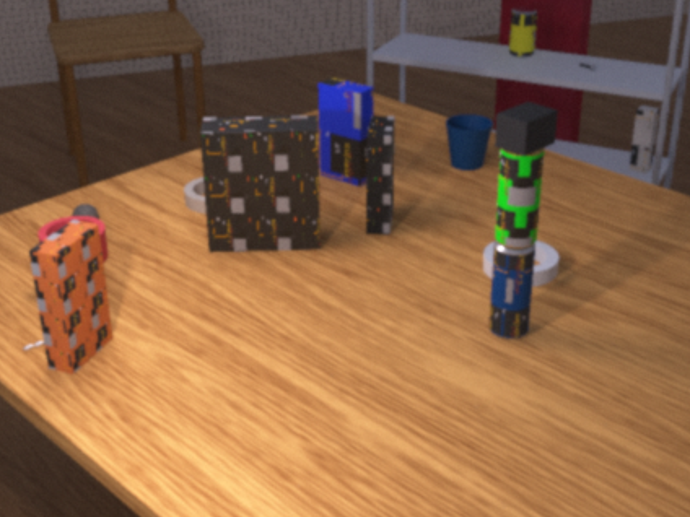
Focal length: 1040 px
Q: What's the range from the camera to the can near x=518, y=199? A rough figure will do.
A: 1.3 m
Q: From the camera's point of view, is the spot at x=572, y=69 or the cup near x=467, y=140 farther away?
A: The spot at x=572, y=69
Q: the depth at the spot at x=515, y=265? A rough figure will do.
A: 1.3 m
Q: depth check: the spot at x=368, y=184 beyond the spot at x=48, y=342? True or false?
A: True
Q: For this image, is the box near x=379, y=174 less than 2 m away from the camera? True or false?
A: True
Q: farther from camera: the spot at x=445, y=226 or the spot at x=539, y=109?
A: The spot at x=445, y=226
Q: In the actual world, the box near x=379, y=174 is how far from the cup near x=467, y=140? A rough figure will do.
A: 0.3 m
